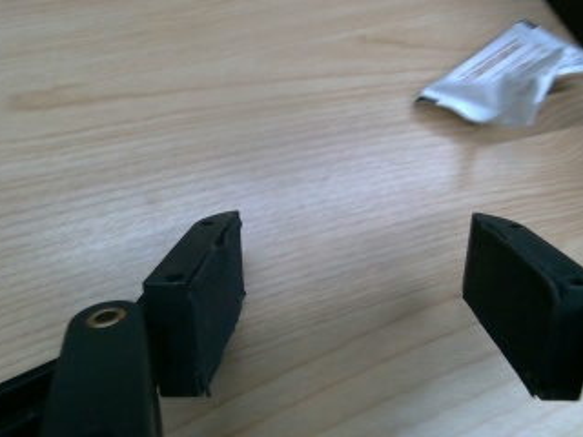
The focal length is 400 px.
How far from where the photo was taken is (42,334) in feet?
0.333

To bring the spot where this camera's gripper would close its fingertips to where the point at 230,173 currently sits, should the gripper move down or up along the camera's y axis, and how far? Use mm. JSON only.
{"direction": "up", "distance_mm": 21}

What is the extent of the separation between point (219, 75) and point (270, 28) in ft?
0.093

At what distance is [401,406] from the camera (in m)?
0.101

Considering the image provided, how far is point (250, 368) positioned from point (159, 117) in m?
0.080

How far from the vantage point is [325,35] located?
0.144 metres

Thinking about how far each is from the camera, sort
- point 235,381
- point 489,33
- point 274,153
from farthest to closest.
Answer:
1. point 489,33
2. point 274,153
3. point 235,381

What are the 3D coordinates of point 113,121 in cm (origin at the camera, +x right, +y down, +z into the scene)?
(-5.4, -3.0, 12.4)

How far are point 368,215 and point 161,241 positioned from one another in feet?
0.199

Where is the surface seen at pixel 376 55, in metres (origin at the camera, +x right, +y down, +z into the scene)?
(0.031, -0.060, 0.143)

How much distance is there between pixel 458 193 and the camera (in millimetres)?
126

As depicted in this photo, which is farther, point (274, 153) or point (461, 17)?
point (461, 17)

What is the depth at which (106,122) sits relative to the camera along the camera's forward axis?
0.406ft

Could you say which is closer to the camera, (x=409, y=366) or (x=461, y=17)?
(x=409, y=366)

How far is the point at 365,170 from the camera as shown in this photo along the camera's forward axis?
0.126 m

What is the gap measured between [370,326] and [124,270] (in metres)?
0.068

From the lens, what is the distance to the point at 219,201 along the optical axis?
0.387ft

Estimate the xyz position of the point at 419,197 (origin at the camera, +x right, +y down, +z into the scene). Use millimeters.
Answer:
(41, -7, 124)

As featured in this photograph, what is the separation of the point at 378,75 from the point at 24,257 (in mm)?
123

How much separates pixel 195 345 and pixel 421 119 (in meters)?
0.107

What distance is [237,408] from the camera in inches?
3.88

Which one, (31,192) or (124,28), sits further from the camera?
(124,28)

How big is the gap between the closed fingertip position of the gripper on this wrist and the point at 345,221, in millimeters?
9

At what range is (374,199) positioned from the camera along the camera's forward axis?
4.82 inches

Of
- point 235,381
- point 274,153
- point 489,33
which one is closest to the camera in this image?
point 235,381

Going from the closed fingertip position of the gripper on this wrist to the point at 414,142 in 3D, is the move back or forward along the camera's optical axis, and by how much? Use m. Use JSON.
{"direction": "forward", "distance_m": 0.018}

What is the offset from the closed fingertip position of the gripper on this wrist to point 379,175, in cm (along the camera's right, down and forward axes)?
(1.2, -2.1, 1.3)
